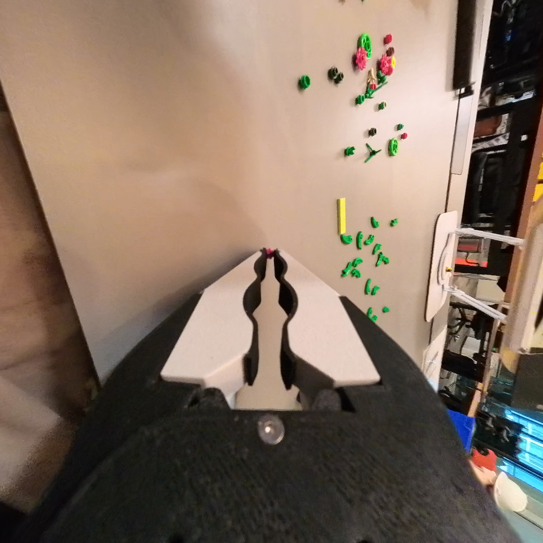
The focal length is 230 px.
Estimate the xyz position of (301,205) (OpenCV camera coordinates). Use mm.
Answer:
(23, -51, 175)

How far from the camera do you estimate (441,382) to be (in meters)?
3.591

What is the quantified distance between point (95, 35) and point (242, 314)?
118 mm

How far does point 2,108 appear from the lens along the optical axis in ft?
0.249

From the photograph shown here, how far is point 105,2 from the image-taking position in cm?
8.6

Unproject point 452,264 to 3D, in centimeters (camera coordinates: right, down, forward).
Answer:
(45.8, -1.7, 57.7)

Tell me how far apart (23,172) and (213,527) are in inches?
4.69

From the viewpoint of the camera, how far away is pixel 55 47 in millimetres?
79

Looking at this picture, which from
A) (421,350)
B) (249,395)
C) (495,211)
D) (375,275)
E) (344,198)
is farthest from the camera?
(495,211)

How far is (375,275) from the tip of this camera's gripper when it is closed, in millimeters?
186

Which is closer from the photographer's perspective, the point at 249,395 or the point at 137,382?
the point at 137,382

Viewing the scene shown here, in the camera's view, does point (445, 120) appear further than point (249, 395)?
Yes

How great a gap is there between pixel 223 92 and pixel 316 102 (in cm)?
8.1

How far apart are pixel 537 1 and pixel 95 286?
2069 mm

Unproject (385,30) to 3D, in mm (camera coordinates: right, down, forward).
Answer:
(107, -228, 215)

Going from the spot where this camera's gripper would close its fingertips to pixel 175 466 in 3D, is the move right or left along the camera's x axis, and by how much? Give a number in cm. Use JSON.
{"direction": "left", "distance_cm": 1.9}

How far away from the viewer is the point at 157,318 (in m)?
0.116

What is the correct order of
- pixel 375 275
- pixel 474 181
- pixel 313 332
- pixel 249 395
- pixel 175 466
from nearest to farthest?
pixel 175 466 → pixel 313 332 → pixel 249 395 → pixel 375 275 → pixel 474 181

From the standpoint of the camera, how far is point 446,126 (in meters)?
0.382

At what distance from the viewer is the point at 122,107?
0.094 m

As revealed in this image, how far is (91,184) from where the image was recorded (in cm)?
9.1

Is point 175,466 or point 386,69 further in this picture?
point 386,69

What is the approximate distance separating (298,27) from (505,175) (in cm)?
175.4

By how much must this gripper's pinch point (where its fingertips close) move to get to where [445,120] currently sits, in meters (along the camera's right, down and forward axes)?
(0.286, -0.233, 0.221)

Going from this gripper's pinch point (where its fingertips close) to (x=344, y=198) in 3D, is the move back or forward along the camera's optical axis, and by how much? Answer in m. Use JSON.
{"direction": "forward", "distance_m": 0.054}

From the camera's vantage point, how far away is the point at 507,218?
1.313 meters

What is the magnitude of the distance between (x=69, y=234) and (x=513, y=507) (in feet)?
10.842
